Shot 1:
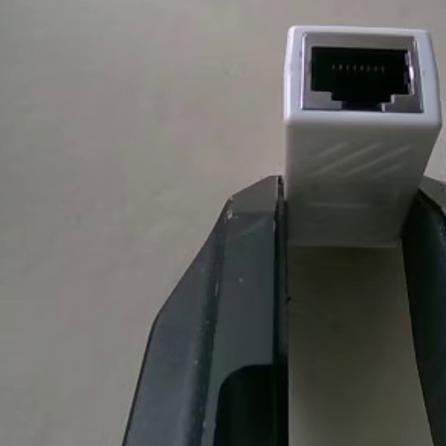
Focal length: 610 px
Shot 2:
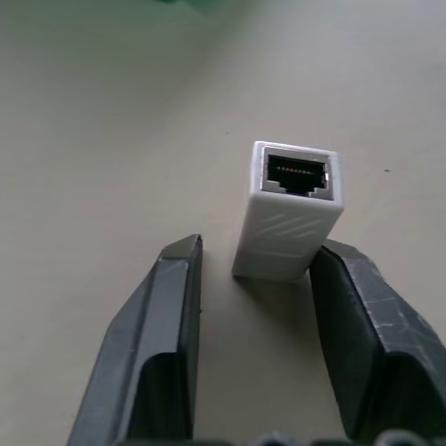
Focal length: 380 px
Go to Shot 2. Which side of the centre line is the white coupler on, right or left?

Right

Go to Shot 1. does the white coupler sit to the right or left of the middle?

Right

